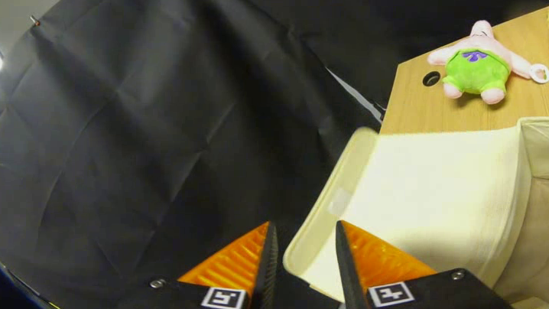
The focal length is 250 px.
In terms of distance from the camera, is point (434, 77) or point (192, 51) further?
point (192, 51)

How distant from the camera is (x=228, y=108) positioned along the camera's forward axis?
2.448ft

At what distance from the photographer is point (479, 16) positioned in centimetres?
42.4

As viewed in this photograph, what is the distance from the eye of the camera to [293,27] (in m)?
0.878

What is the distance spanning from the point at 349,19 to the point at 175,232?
95.7 centimetres

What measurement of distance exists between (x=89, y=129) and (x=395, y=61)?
105.6 centimetres

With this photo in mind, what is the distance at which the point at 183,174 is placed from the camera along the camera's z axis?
67.2 centimetres

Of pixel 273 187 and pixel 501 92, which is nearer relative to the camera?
pixel 501 92

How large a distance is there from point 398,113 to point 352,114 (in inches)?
16.94

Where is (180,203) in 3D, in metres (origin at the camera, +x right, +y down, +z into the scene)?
(-0.262, 0.163, 0.659)

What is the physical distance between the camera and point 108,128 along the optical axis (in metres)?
0.595

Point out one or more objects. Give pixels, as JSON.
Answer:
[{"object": "storage box lid", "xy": [433, 194]}]

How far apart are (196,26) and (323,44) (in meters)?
0.503

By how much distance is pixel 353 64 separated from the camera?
0.918 meters

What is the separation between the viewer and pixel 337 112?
96.6 centimetres

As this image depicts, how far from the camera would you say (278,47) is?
84.4 centimetres

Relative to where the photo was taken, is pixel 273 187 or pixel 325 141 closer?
pixel 273 187

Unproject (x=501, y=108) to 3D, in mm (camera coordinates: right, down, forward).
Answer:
(410, -77, 309)
